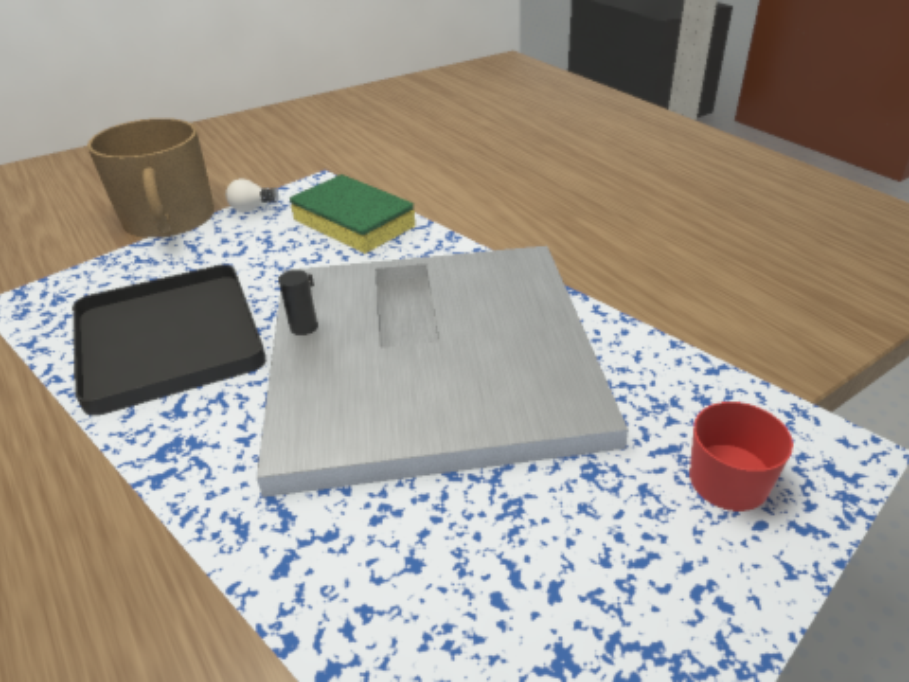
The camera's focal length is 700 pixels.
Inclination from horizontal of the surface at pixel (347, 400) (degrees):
0
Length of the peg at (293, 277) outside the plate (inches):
1.6
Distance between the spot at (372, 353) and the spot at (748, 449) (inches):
9.8
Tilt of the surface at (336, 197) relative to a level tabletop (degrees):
0
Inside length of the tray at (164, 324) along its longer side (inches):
5.1
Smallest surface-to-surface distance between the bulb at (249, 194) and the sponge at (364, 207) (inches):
0.9
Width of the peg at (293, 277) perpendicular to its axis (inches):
0.8
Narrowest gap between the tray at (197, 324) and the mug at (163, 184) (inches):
2.2
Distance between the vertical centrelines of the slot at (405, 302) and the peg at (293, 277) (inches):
3.0
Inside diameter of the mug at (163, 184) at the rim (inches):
3.3
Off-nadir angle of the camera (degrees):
52
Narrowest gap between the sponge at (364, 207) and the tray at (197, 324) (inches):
3.6
